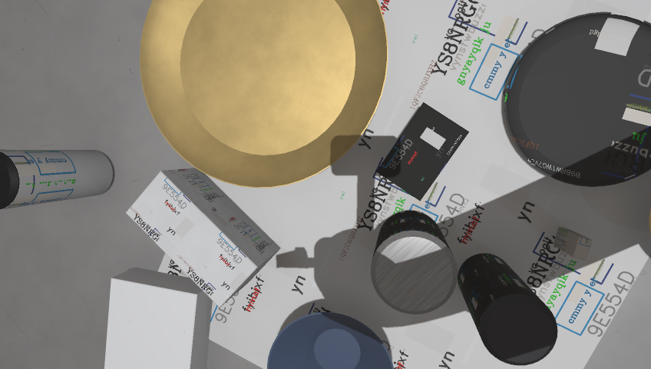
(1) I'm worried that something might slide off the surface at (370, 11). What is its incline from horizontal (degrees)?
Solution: 37
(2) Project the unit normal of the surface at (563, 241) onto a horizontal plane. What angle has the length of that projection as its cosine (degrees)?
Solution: 0
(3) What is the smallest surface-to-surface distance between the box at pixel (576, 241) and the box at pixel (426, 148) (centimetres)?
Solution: 12.8
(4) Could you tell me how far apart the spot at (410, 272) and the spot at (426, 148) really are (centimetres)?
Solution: 12.3
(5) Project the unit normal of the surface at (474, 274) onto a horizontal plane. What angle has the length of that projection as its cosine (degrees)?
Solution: 0
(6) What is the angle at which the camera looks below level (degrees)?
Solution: 79
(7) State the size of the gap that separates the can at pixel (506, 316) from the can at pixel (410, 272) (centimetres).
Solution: 2.3
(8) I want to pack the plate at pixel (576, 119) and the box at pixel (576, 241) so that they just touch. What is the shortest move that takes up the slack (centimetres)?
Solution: 4.3
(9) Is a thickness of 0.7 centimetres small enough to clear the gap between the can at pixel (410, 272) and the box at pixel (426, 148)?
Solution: yes
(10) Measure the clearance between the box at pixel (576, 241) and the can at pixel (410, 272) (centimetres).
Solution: 10.5
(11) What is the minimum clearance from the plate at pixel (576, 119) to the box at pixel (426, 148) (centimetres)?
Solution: 3.9
